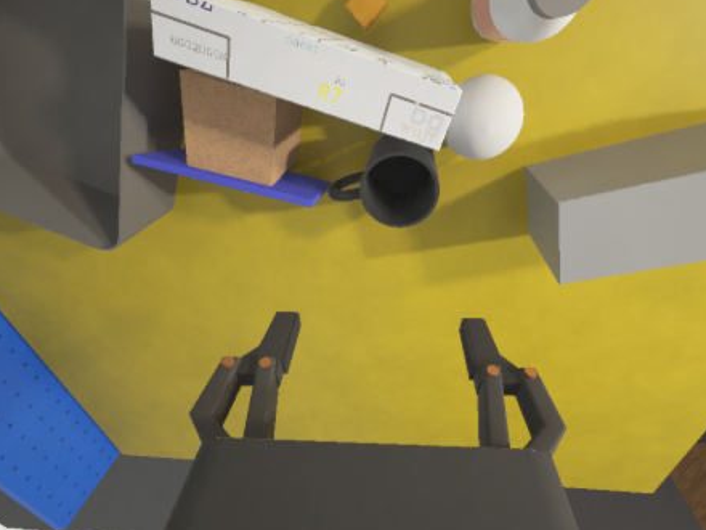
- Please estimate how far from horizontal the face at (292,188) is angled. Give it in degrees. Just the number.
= 81
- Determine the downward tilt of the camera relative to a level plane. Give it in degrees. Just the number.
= 55
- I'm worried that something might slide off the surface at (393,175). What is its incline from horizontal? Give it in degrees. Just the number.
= 0
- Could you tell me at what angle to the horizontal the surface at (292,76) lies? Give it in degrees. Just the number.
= 0
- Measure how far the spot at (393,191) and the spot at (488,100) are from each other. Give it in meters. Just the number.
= 0.13
